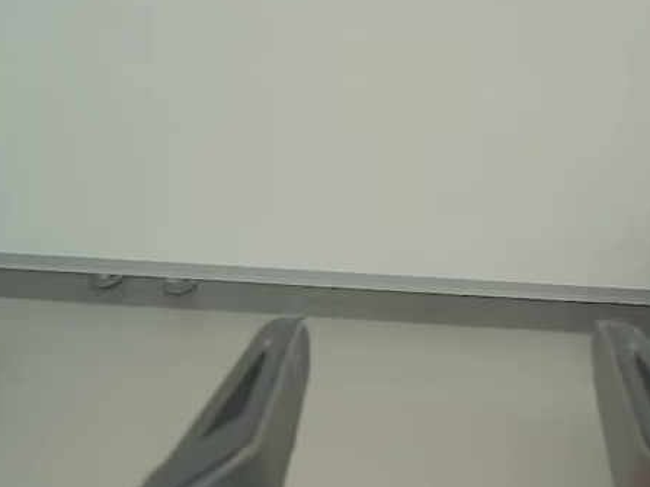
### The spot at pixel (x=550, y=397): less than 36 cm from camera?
No

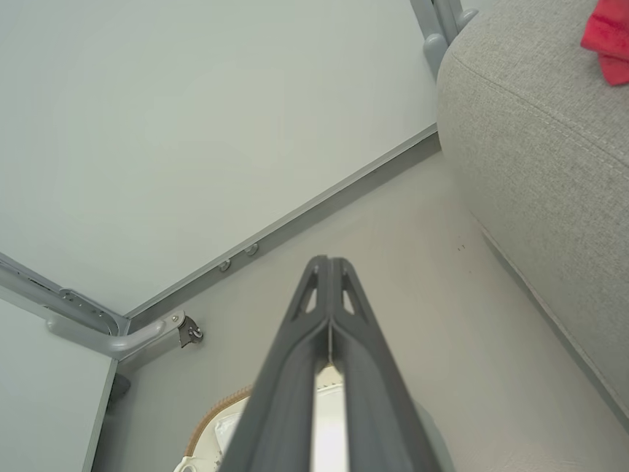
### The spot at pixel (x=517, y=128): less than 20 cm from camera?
No

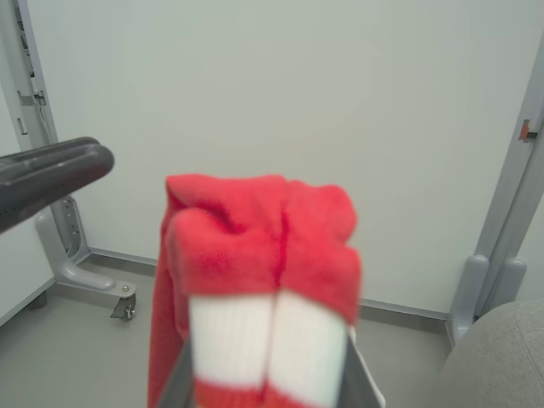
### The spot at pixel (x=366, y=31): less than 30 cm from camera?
No

